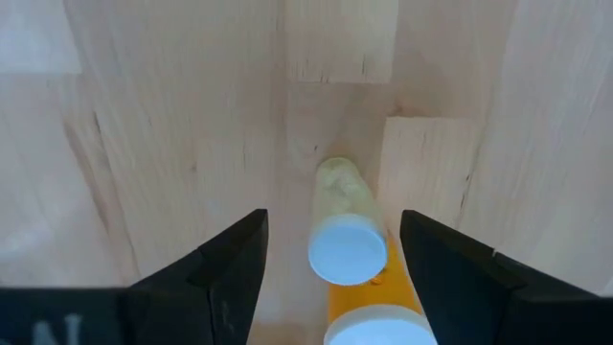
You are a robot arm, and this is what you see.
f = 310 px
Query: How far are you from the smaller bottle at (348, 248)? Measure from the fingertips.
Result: 0.012 m
